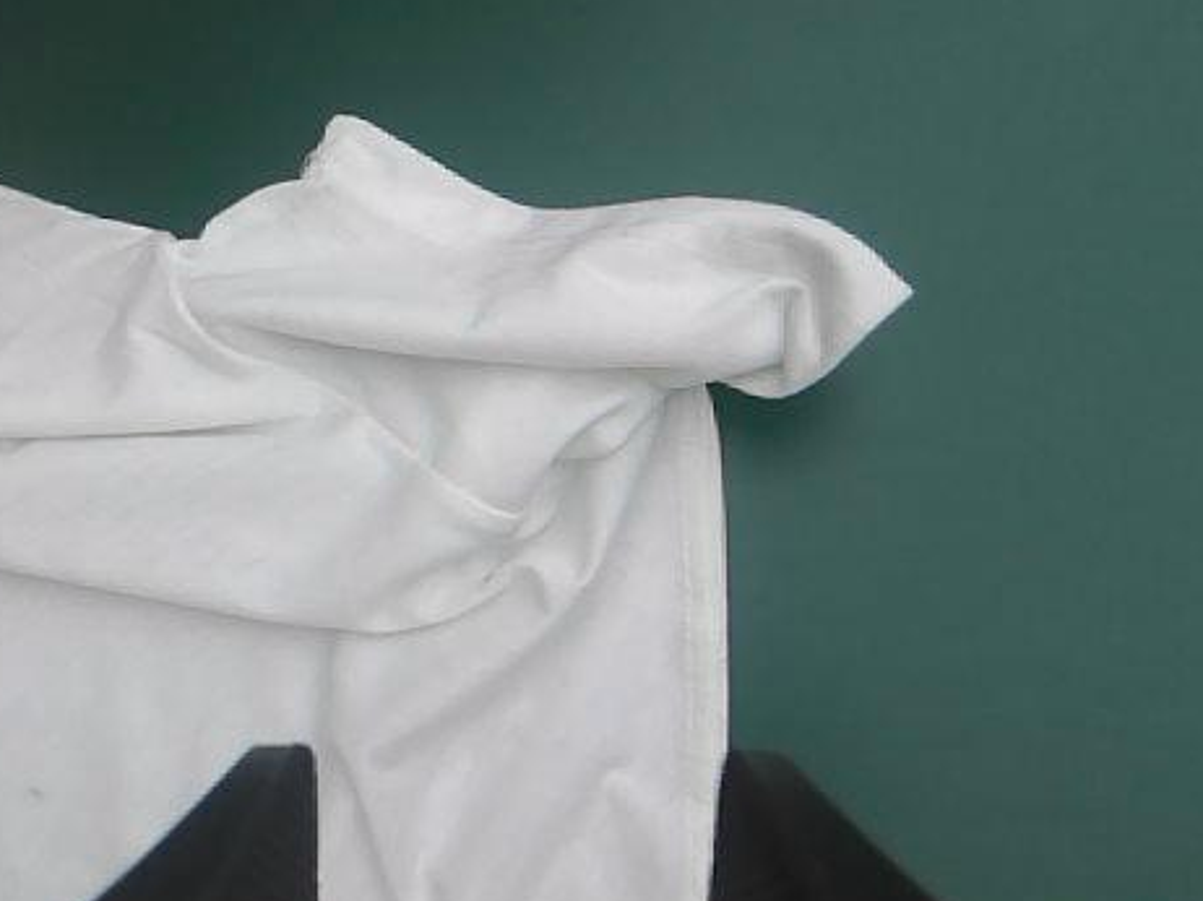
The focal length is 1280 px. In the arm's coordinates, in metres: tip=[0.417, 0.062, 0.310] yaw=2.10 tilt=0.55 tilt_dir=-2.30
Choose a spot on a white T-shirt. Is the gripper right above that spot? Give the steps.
White T-shirt: at (66, 509)
Going straight down, the gripper lands at: (652, 763)
Offset right in the image ≈ -0.165 m
Offset up in the image ≈ 0.066 m
Image right, in the arm's axes = (cos(yaw), sin(yaw)) = (cos(2.10), sin(2.10)) = (-0.505, 0.863)
Image up, in the arm's axes = (-sin(yaw), cos(yaw)) = (-0.863, -0.505)
Move = offset right · image right + offset up · image up = -0.165 · (-0.505, 0.863) + 0.066 · (-0.863, -0.505) = (0.026, -0.176) m
Target = tip + move = (0.417, 0.062) + (0.026, -0.176) = (0.443, -0.114) m
Length of the move = √(0.026² + (-0.176)²) = 0.178 m
Lined up (within 0.02 m)? 0.178 ≥ 0.02, so no
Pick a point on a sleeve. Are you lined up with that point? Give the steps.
Sleeve: at (378, 251)
Going straight down, the gripper lands at: (652, 763)
Offset right in the image ≈ -0.078 m
Offset up in the image ≈ 0.142 m
Image right, in the arm's axes = (cos(yaw), sin(yaw)) = (cos(2.10), sin(2.10)) = (-0.505, 0.863)
Image up, in the arm's axes = (-sin(yaw), cos(yaw)) = (-0.863, -0.505)
Move = offset right · image right + offset up · image up = -0.078 · (-0.505, 0.863) + 0.142 · (-0.863, -0.505) = (-0.083, -0.139) m
Target = tip + move = (0.417, 0.062) + (-0.083, -0.139) = (0.334, -0.077) m
Length of the move = √((-0.083)² + (-0.139)²) = 0.162 m
Lined up (within 0.02 m)? 0.162 ≥ 0.02, so no
